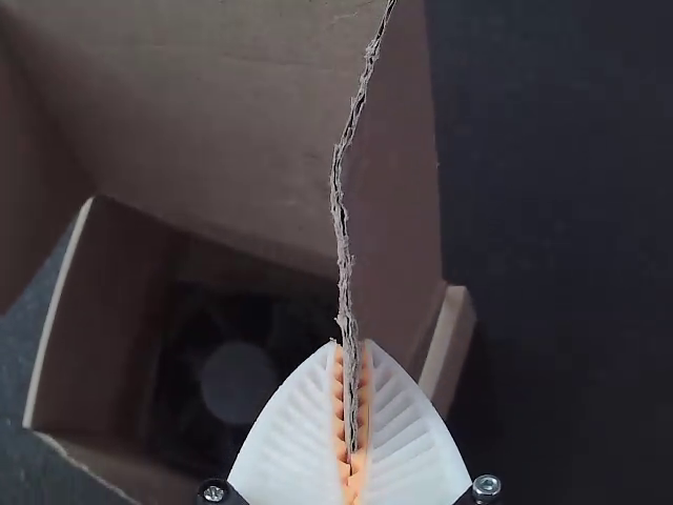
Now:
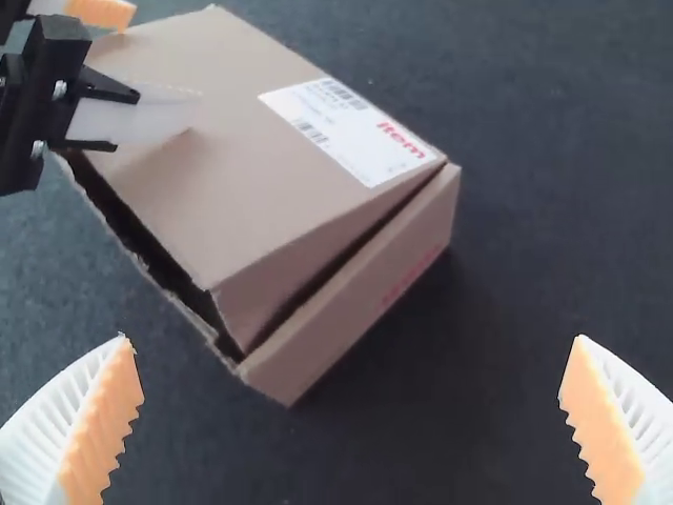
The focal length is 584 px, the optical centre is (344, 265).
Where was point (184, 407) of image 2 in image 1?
out of view
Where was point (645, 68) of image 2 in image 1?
out of view
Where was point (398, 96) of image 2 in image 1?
[476, 178]
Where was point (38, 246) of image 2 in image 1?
hidden
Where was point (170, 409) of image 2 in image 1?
out of view
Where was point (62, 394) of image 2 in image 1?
on the gripper
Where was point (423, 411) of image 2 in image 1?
out of view
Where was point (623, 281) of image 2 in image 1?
out of view
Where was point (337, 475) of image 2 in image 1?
out of view
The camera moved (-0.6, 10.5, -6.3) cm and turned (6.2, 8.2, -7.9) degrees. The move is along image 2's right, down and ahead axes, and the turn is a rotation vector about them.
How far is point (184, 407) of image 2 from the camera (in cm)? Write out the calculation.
Match in image 1: out of view, so can't triangulate
Depth ≈ 30.1 cm
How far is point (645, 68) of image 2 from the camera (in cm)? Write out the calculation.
Match in image 1: out of view, so can't triangulate
Depth ≈ 36.6 cm
